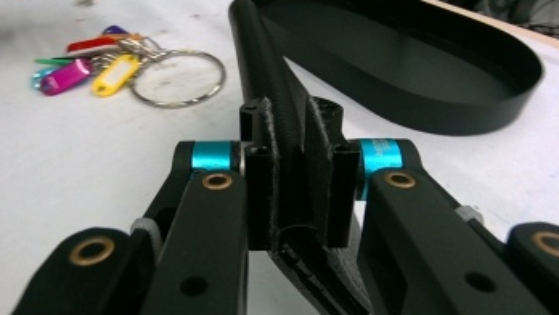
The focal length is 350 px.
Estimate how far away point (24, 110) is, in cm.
28.2
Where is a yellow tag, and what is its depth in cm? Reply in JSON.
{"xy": [110, 81], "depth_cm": 29.7}
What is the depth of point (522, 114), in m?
0.275
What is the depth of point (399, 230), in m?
0.062
